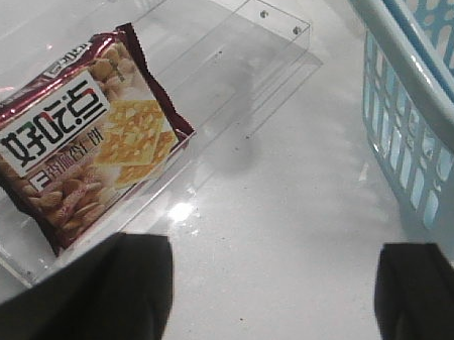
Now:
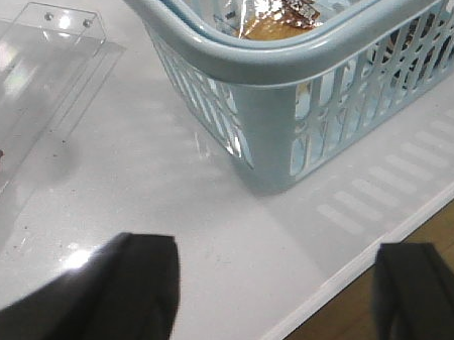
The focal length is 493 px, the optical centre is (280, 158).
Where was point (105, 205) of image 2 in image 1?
[270, 212]
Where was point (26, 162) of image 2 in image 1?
[211, 147]
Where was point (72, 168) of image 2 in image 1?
[248, 166]
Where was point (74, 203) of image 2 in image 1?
[243, 200]
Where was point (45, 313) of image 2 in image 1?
on the gripper
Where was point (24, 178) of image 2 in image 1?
[206, 161]
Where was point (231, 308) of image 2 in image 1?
out of view
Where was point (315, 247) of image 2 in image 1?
out of view
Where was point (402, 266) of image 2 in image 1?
on the gripper
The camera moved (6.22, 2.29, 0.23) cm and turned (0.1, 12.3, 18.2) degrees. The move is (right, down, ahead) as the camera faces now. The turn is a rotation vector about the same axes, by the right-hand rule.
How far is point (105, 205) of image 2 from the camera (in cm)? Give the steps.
In image 1: (270, 212)
Lens distortion: small
Corrected for the turn = (270, 212) rotated by (-0.1, -12.3, -18.2) degrees = (182, 232)
Parallax in x = 182 - 105 = 77 px
Pixels from centre = 182 - 280 = -98 px
Depth = (focal length × move right - pixels from centre × move ahead) / parallax = (493 × 6.22 - (-98) × 0.23) / 77 = (3066.46 - (-22.54)) / 77 = 3089 / 77 = 40.1 cm
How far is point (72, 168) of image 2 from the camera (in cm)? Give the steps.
In image 1: (248, 166)
Lens distortion: small
Corrected for the turn = (248, 166) rotated by (-0.1, -12.3, -18.2) degrees = (145, 194)
Parallax in x = 145 - 72 = 73 px
Pixels from centre = 145 - 280 = -135 px
Depth = (focal length × move right - pixels from centre × move ahead) / parallax = (493 × 6.22 - (-135) × 0.23) / 73 = (3066.46 - (-31.05)) / 73 = 3097.51 / 73 = 42.4 cm
